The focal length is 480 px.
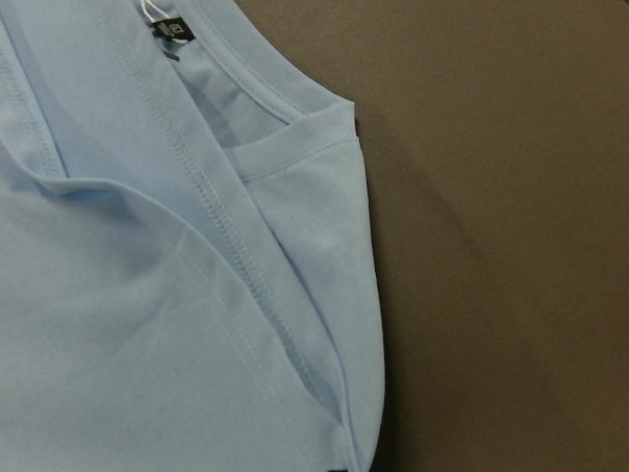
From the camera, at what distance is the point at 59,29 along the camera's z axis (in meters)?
0.242

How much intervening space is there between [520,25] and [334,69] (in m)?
0.084

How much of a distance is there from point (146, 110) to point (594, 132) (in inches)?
7.80

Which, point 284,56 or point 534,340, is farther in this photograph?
point 284,56

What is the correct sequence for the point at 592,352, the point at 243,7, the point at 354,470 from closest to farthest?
the point at 354,470
the point at 592,352
the point at 243,7

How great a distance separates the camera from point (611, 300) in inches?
7.42

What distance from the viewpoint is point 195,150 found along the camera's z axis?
0.721 feet

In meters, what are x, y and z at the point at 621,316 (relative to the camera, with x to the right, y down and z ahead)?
(0.120, 0.031, 0.187)

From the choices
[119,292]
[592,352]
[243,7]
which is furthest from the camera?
[243,7]

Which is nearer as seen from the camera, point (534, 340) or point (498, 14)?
point (534, 340)

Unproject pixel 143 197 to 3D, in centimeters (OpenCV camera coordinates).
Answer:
(-7.7, -1.7, 21.6)

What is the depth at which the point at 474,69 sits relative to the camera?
0.697 ft

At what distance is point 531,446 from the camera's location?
0.184 metres

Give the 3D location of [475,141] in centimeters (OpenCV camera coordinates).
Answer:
(6.9, -4.1, 20.7)

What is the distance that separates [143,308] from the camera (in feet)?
0.685

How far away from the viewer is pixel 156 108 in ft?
0.742

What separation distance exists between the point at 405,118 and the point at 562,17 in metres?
0.082

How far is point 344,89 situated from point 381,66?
2.0 centimetres

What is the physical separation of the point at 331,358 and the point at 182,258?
7.7cm

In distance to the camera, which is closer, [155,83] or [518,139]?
[518,139]

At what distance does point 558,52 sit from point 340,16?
98 millimetres

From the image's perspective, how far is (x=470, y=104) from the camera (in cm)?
21.0

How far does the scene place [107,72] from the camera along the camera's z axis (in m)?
0.234
